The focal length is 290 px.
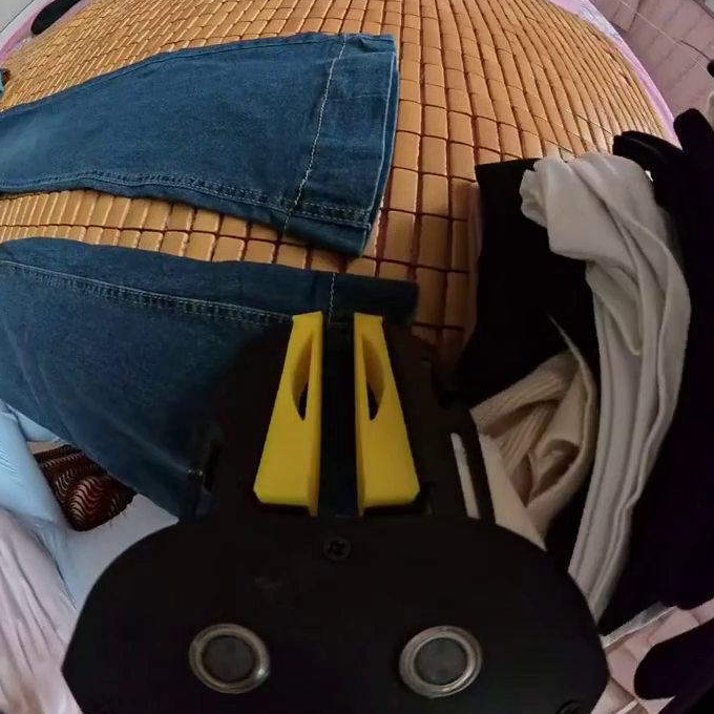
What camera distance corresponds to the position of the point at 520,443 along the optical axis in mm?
119

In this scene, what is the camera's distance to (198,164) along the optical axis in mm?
188

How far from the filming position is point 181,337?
0.19 meters

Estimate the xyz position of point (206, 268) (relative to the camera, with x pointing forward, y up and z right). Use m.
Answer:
(0.193, 0.063, -0.112)

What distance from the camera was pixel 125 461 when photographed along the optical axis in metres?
0.19

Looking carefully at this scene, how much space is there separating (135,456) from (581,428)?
0.28 metres

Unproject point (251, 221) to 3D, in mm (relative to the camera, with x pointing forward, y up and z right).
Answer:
(197, 101, -80)

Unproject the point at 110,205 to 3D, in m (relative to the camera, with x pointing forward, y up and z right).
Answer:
(0.193, 0.136, -0.235)

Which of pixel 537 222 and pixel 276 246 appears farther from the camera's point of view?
pixel 276 246

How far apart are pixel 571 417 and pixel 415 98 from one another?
0.951 feet

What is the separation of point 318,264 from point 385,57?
0.757 feet

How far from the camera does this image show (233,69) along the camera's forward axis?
19.1 cm

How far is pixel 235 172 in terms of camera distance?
0.19m

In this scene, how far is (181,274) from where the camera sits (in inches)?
7.51

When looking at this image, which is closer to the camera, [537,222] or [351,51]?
[537,222]

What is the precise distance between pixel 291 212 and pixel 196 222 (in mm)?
83

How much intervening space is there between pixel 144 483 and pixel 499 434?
253mm

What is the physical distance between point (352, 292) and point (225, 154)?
0.524ft

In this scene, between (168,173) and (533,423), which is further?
(168,173)

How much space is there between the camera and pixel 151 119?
186 millimetres

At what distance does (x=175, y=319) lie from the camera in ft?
0.63
